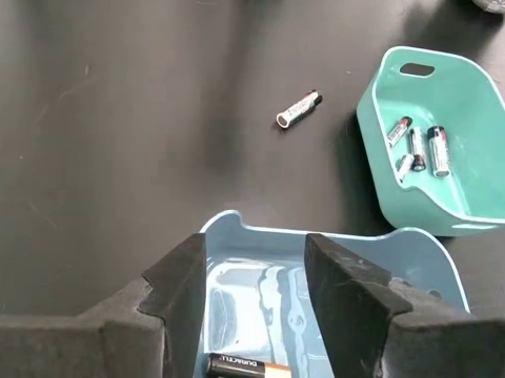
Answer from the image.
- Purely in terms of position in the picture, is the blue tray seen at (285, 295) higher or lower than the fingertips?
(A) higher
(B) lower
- (B) lower
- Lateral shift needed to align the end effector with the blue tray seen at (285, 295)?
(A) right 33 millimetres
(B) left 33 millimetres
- (A) right 33 millimetres
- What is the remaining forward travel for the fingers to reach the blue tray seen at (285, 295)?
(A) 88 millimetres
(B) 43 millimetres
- (A) 88 millimetres
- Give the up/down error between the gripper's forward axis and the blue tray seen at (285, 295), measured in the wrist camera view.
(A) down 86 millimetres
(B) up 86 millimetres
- (A) down 86 millimetres
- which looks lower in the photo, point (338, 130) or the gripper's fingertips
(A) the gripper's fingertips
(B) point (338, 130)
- (A) the gripper's fingertips
